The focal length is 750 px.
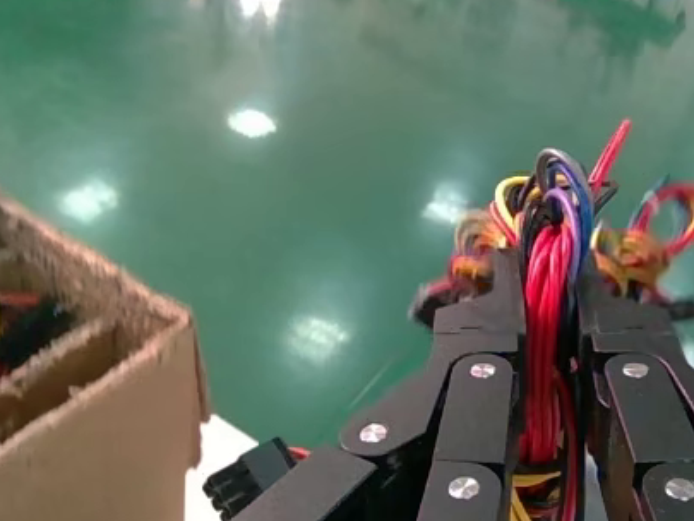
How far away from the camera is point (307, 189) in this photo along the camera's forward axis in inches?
85.90

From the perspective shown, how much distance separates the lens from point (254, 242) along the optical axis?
6.455 feet

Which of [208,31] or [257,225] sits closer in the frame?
[257,225]

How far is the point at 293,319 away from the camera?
177.5cm

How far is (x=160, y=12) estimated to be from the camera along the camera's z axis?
2892 mm

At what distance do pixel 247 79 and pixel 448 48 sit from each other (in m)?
0.94

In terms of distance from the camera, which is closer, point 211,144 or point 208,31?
point 211,144

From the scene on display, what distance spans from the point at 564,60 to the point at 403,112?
105.2cm

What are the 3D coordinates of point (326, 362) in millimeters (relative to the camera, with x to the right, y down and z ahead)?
(-39, 224, 1684)

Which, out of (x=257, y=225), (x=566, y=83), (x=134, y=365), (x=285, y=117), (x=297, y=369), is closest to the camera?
(x=134, y=365)

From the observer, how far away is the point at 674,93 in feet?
10.65

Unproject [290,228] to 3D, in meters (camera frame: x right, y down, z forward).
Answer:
(-0.139, -0.083, 2.036)

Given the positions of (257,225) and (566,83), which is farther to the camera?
(566,83)

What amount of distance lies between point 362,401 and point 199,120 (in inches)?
45.19

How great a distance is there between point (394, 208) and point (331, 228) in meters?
0.21

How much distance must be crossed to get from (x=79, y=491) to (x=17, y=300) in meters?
0.15

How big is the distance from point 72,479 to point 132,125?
1.97 meters

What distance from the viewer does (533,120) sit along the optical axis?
2757mm

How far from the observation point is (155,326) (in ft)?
1.64

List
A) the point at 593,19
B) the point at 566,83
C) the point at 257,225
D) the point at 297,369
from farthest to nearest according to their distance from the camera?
the point at 593,19 > the point at 566,83 > the point at 257,225 > the point at 297,369

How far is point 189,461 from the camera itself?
0.55 meters

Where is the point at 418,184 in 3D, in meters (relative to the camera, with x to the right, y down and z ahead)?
(0.223, -0.231, 2.276)

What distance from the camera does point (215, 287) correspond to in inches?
71.82
